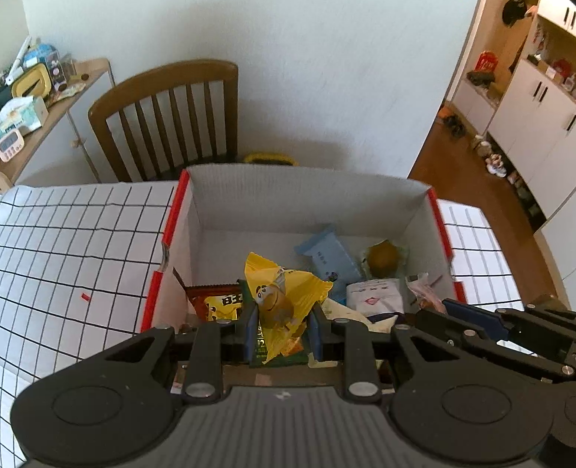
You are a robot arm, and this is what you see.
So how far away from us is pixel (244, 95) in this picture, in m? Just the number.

0.914

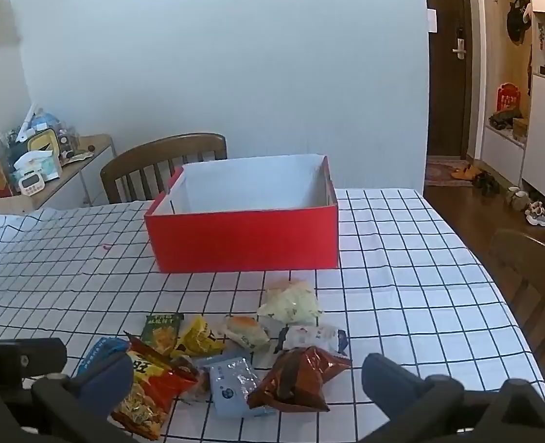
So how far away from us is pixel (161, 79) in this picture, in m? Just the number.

1.260

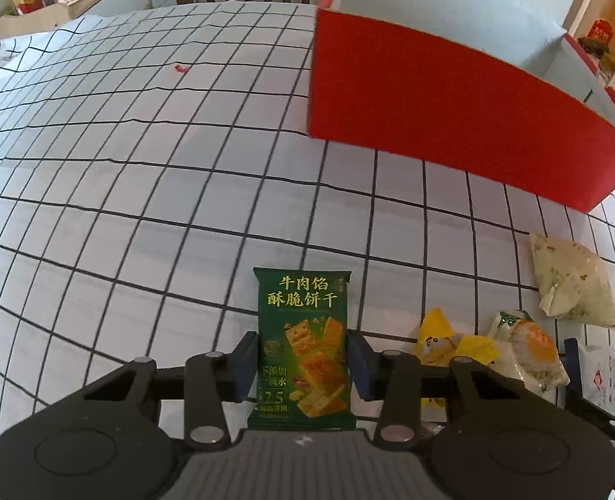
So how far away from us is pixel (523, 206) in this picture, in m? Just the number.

0.223

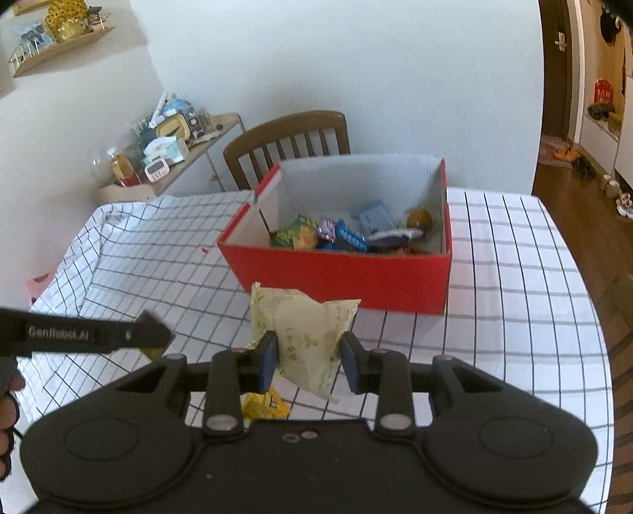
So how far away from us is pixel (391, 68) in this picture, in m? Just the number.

0.858

